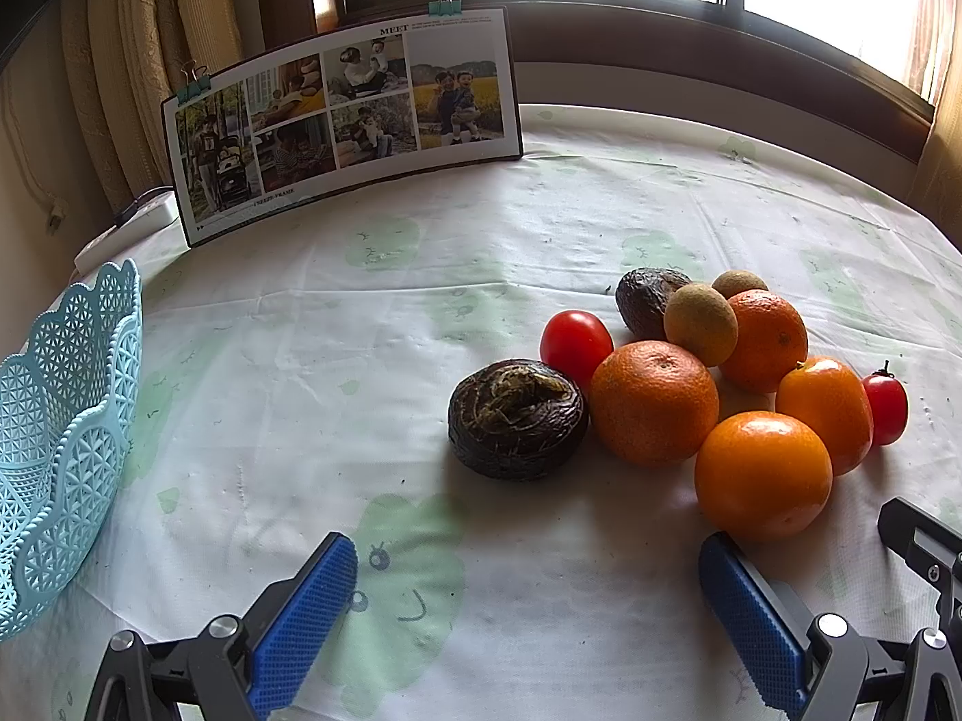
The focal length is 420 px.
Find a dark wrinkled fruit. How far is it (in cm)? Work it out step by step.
Position in the image: (519, 418)
Endpoints: (448, 420), (588, 420)
Size in the image = 588 - 448 = 140 px
Physical size: about 4.0 cm
Depth = focal length * physical size / size in the image = 420 * 4.0 / 140 = 12.0 cm
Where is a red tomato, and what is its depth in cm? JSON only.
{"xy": [576, 341], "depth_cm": 13.3}
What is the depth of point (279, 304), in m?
0.187
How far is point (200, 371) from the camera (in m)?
0.161
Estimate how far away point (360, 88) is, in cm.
22.9
